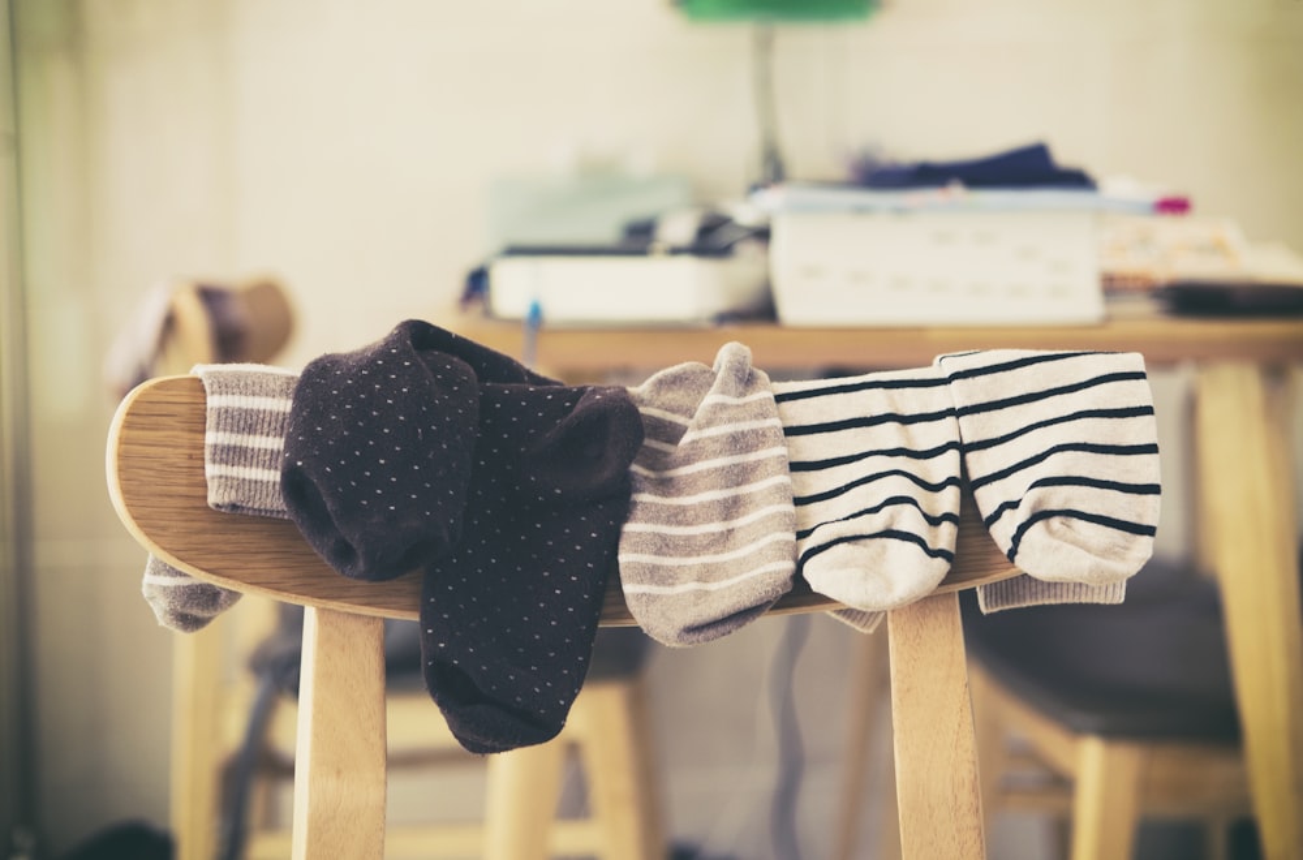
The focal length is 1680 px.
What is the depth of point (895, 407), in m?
0.807
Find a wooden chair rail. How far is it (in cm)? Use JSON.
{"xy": [289, 559], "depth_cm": 76.2}
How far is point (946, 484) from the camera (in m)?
0.791
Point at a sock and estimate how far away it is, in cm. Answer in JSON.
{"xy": [529, 563], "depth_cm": 77.9}
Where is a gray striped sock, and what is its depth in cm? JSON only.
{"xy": [708, 502], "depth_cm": 78.9}
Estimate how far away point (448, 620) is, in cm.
76.1
